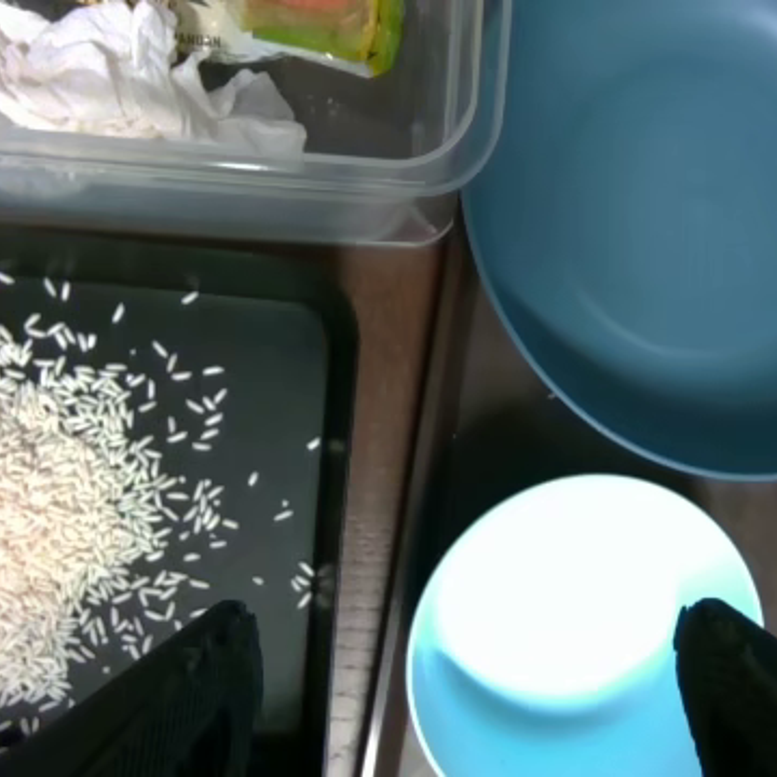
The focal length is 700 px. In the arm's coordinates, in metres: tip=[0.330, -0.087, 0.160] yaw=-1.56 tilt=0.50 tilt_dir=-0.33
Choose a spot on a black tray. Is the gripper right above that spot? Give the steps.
Black tray: pixel (266, 324)
Where the gripper would land: (379, 487)
Error right in the image ≈ -0.040 m
Error up in the image ≈ 0.059 m
Image right, in the arm's axes = (cos(yaw), sin(yaw)) = (cos(-1.56), sin(-1.56)) = (0.011, -1.000)
Image up, in the arm's axes = (-sin(yaw), cos(yaw)) = (1.000, 0.011)
Move = error right · image right + error up · image up = -0.040 · (0.011, -1.000) + 0.059 · (1.000, 0.011) = (0.059, 0.041) m
New position = tip + move = (0.330, -0.087) + (0.059, 0.041) = (0.389, -0.046) m
Length of the move = √(0.059² + 0.041²) = 0.072 m
Lined up (within 0.02 m)? 0.072 ≥ 0.02, so no
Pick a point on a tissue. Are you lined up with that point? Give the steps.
Tissue: pixel (74, 74)
Where the gripper would land: (379, 487)
Error right in the image ≈ -0.094 m
Error up in the image ≈ 0.129 m
Image right, in the arm's axes = (cos(yaw), sin(yaw)) = (cos(-1.56), sin(-1.56)) = (0.011, -1.000)
Image up, in the arm's axes = (-sin(yaw), cos(yaw)) = (1.000, 0.011)
Move = error right · image right + error up · image up = -0.094 · (0.011, -1.000) + 0.129 · (1.000, 0.011) = (0.128, 0.095) m
New position = tip + move = (0.330, -0.087) + (0.128, 0.095) = (0.458, 0.008) m
Length of the move = √(0.128² + 0.095²) = 0.159 m
Lined up (within 0.02 m)? 0.159 ≥ 0.02, so no
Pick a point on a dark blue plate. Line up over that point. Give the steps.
Dark blue plate: pixel (745, 193)
Where the gripper would land: (379, 487)
Error right in the image ≈ 0.145 m
Error up in the image ≈ 0.116 m
Image right, in the arm's axes = (cos(yaw), sin(yaw)) = (cos(-1.56), sin(-1.56)) = (0.011, -1.000)
Image up, in the arm's axes = (-sin(yaw), cos(yaw)) = (1.000, 0.011)
Move = error right · image right + error up · image up = 0.145 · (0.011, -1.000) + 0.116 · (1.000, 0.011) = (0.118, -0.144) m
New position = tip + move = (0.330, -0.087) + (0.118, -0.144) = (0.448, -0.231) m
Length of the move = √(0.118² + (-0.144)²) = 0.186 m
Lined up already (within 0.02 m)? 0.186 ≥ 0.02, so no
